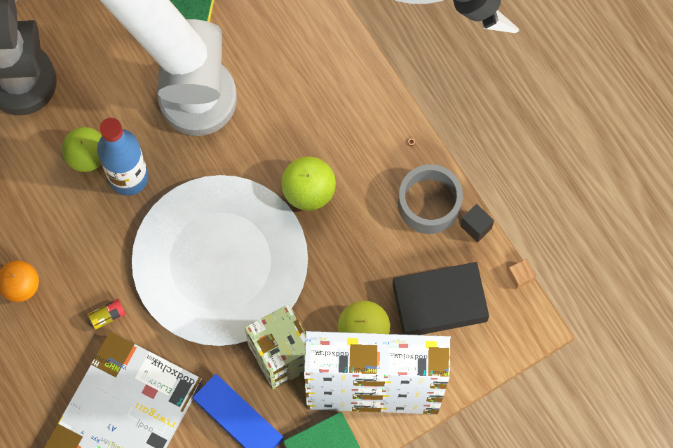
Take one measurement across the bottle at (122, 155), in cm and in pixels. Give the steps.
Actual size ~ 5.8 cm
Opposite edges: (101, 163), (140, 149)
Size in the image = sqrt((140 - 101)**2 + (163 - 149)**2) = 41 px
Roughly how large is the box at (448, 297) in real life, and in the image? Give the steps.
Actual size ~ 12.6 cm
Opposite edges: (397, 308), (483, 291)
Size in the image = sqrt((483 - 397)**2 + (308 - 291)**2) = 88 px
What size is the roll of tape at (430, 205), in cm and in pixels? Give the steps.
Actual size ~ 10.1 cm
Opposite edges: (430, 164), (430, 233)
Size in the image = 233 - 164 = 69 px
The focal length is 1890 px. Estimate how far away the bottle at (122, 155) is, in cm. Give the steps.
Distance = focal length * actual size / size in the image = 1890 * 5.8 / 41 = 267.4 cm
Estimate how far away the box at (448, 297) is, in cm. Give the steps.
Distance = focal length * actual size / size in the image = 1890 * 12.6 / 88 = 270.6 cm
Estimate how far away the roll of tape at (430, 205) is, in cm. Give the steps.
Distance = focal length * actual size / size in the image = 1890 * 10.1 / 69 = 276.7 cm
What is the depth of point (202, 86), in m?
2.653
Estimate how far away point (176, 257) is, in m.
2.786
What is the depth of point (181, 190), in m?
2.803
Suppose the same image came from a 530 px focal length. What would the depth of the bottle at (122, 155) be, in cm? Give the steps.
Distance = focal length * actual size / size in the image = 530 * 5.8 / 41 = 75.0 cm
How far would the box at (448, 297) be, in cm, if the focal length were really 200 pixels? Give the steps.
Distance = focal length * actual size / size in the image = 200 * 12.6 / 88 = 28.6 cm
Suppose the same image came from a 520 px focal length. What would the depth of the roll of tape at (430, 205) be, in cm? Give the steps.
Distance = focal length * actual size / size in the image = 520 * 10.1 / 69 = 76.1 cm
